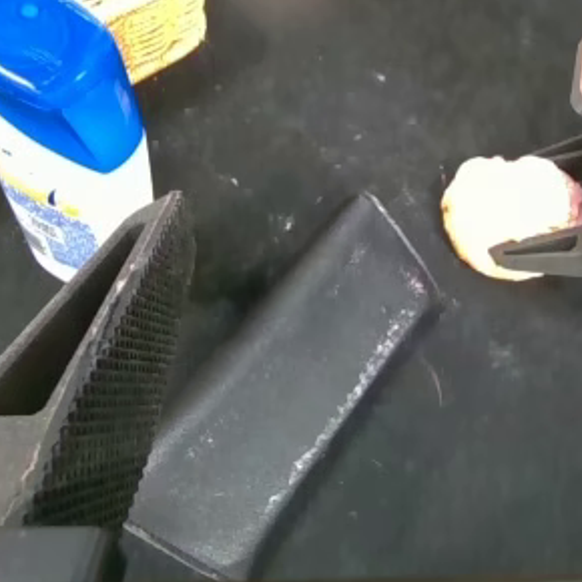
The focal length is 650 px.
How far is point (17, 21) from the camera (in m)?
0.17
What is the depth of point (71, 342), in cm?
8.5
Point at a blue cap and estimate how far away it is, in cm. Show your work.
Pixel: (33, 47)
Opposite edges: (3, 115), (85, 11)
Span in pixels = √((85 - 3)² + (115 - 11)²) = 132 px
Real span ≈ 3.5 cm
Depth = focal length × real span / span in pixels = 650 × 3.5 / 132 = 17.2 cm
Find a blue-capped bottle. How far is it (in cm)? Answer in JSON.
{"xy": [51, 99], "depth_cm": 16.5}
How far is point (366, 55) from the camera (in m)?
0.40
